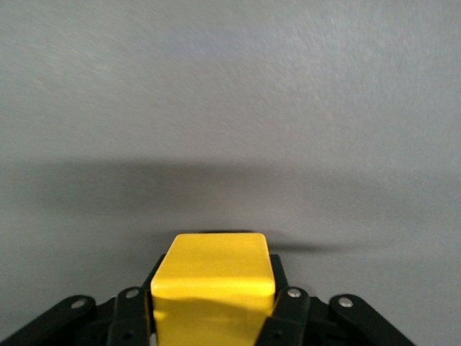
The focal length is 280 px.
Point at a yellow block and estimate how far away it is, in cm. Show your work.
Location: (213, 282)
Opposite edges: (151, 289), (274, 289)
Span in pixels = 274 − 151 = 123 px
Physical span ≈ 4.8 cm
Distance = focal length × physical span ÷ span in pixels = 280 × 4.8 ÷ 123 = 10.9 cm
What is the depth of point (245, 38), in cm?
14.7
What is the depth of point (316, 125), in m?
0.16
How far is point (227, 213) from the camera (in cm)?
16.7
